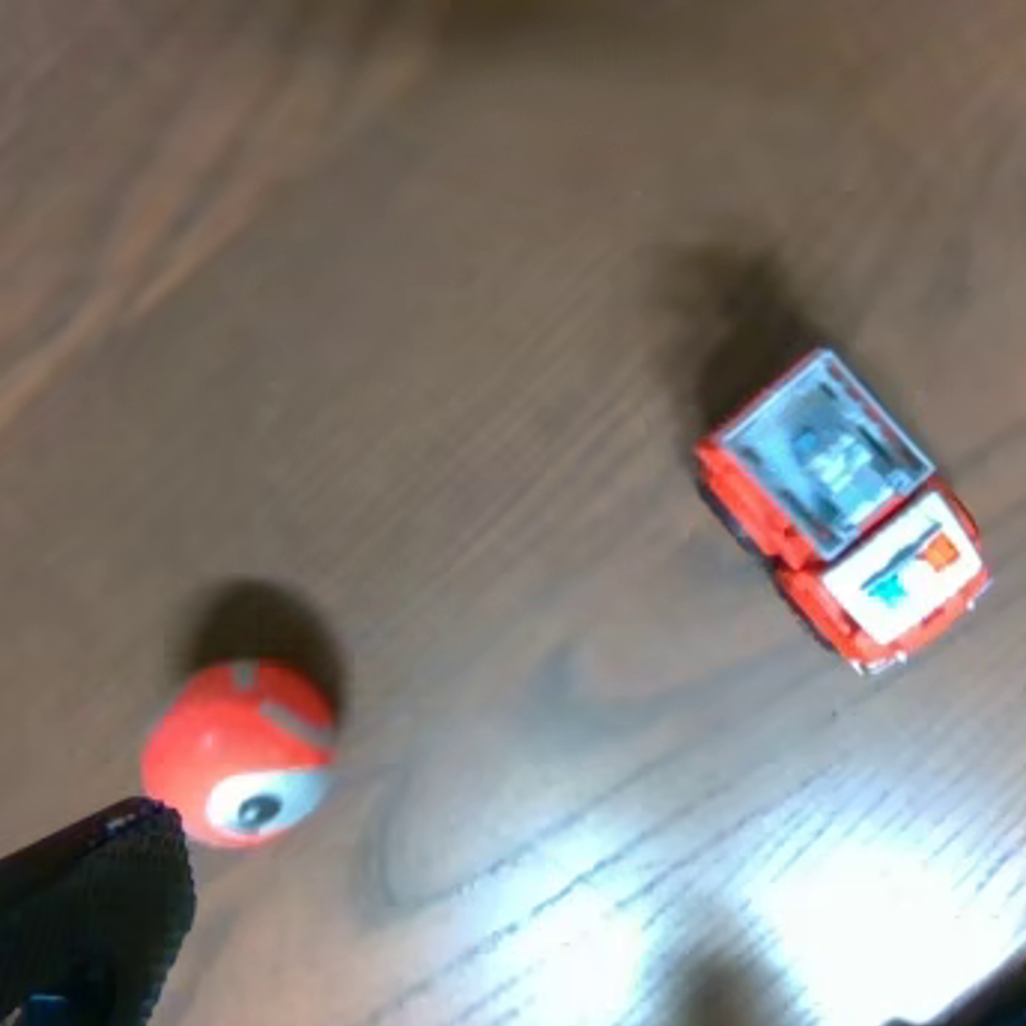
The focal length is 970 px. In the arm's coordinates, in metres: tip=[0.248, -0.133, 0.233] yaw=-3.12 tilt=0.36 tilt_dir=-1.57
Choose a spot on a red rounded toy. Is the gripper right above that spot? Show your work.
Red rounded toy: pixel (240, 756)
Where the gripper would land: (630, 587)
Gap right in the picture ≈ -0.118 m
Gap up in the picture ≈ -0.045 m
Picture right, in the arm's axes = (cos(yaw), sin(yaw)) = (cos(-3.12), sin(-3.12)) = (-1.000, -0.022)
Picture up, in the arm's axes = (-sin(yaw), cos(yaw)) = (0.022, -1.000)
Move = gap right × picture right + gap up × picture up = -0.118 × (-1.000, -0.022) + (-0.045) × (0.022, -1.000) = (0.117, 0.048) m
New position = tip + move = (0.248, -0.133) + (0.117, 0.048) = (0.365, -0.085) m
Distance to move = √(0.117² + 0.048²) = 0.126 m
Lined up (within 0.02 m)? 0.126 ≥ 0.02, so no
